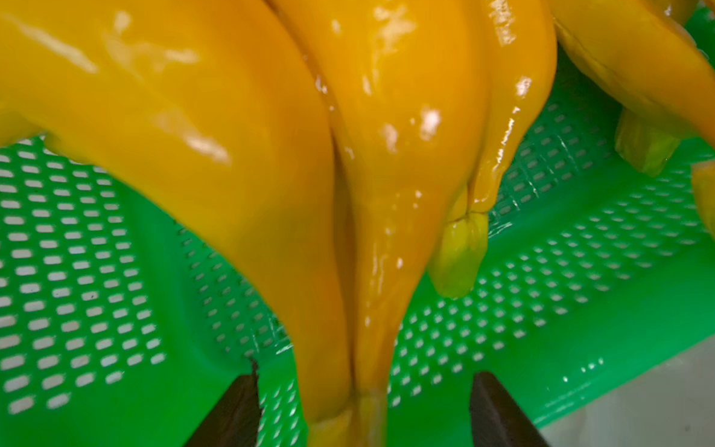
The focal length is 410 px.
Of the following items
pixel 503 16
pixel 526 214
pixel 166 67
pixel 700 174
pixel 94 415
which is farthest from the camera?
pixel 526 214

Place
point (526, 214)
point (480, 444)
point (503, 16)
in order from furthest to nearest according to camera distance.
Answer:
point (526, 214) → point (503, 16) → point (480, 444)

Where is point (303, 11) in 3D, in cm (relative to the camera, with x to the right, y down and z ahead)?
(-0.8, -3.0, 5.8)

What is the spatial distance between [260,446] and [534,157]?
176 mm

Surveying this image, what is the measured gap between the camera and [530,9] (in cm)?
13.8

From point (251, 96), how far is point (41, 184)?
192mm

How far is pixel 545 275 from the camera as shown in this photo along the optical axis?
0.159 m

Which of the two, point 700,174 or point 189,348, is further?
point 189,348

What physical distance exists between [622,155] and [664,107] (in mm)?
52

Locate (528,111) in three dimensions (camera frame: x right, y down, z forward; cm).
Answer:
(6.4, -3.9, 14.8)

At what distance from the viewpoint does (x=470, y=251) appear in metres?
0.163

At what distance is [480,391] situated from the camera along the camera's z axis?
93 mm

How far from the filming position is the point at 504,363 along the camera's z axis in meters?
0.126

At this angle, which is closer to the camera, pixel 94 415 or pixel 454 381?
pixel 454 381

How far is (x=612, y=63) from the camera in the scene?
15.4 centimetres

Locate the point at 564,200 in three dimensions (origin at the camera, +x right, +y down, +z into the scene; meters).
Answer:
(0.104, -0.012, 0.204)

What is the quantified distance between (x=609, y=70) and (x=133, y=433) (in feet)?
0.781

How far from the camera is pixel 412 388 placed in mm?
138

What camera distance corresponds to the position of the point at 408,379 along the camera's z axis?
14.4 centimetres

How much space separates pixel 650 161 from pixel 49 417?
260mm

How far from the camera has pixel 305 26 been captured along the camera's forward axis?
60 millimetres

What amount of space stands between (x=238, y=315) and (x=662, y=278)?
0.622 feet

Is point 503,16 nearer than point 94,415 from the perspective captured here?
Yes
